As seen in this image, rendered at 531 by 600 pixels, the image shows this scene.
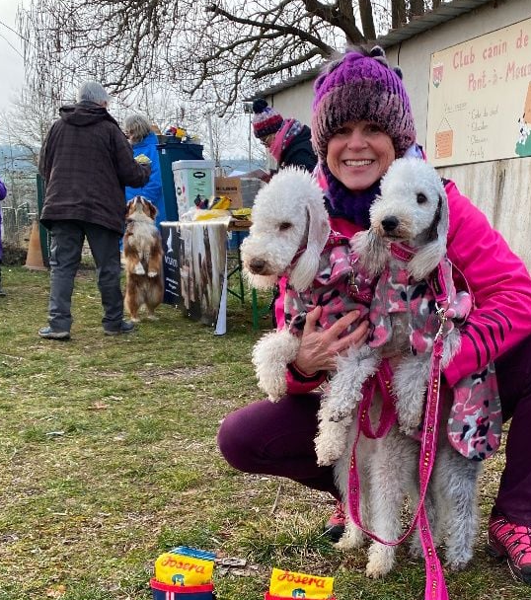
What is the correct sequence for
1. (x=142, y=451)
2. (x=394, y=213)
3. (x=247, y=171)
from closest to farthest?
(x=394, y=213), (x=142, y=451), (x=247, y=171)

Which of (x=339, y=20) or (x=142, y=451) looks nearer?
(x=142, y=451)

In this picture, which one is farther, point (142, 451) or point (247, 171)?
point (247, 171)

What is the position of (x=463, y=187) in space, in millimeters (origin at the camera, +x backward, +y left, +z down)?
(-6942, -2065, -1166)

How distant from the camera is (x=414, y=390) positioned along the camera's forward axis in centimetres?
174

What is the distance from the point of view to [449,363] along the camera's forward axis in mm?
1739

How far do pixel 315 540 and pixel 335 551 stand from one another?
0.28ft

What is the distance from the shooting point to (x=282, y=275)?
6.04ft

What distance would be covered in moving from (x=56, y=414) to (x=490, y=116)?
16.2ft

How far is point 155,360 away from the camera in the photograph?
5.16m

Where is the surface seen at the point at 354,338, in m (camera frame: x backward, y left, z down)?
(-1.79, -0.24, 0.11)

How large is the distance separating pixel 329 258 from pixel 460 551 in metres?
0.95

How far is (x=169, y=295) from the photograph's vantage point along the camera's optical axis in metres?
7.66

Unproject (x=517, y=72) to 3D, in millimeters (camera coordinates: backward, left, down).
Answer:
(-6114, -2309, -2080)

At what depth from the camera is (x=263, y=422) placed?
78.1 inches

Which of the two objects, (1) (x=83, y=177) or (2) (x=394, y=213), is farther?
(1) (x=83, y=177)

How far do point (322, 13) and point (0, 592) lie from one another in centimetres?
992

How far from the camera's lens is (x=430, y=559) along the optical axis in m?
1.75

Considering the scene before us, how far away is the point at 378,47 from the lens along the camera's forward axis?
78.8 inches

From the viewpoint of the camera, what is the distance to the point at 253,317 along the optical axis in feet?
20.7

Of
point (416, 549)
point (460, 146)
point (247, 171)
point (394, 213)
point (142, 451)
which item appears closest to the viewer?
point (394, 213)

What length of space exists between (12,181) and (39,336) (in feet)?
29.5

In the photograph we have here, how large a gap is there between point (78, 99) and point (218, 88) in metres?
5.75
